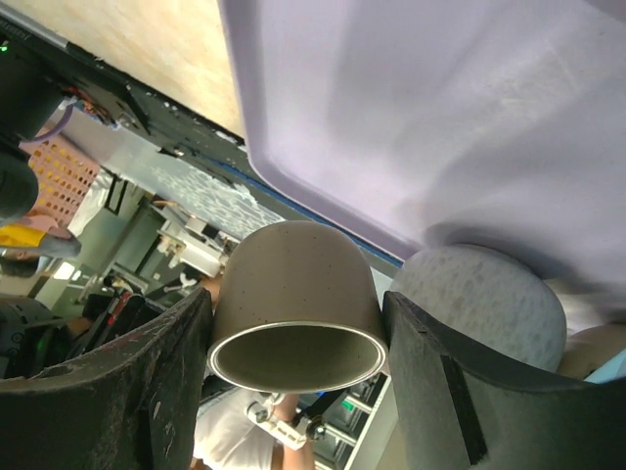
[request] For this image, determine the depth of the spot at x=427, y=187.
[reply] 18.4 cm
[request] Distance of the spot at x=426, y=317 from the lens?
[reply] 10.6 cm
[request] In this photo, does the spot at x=99, y=263 lie less than 200 cm from the point the shot was taken from?
[reply] Nope
[request] what is the distance from camera to the spot at x=30, y=53 minus the distance to the spot at x=387, y=69
[reply] 15.4 cm
[request] Would you say the spot at x=348, y=373 sits under 9 cm away from the camera?
[reply] Nope
